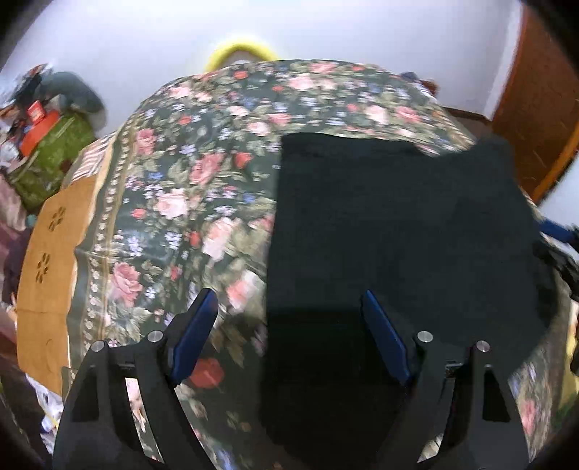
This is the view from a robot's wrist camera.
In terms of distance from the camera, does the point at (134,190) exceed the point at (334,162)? yep
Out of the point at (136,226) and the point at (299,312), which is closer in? the point at (299,312)
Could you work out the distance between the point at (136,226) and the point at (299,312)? 27.1 centimeters
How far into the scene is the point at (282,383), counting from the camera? 10.9 centimeters
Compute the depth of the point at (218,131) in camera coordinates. 32.6 centimeters
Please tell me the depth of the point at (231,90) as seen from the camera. 37.1 centimeters
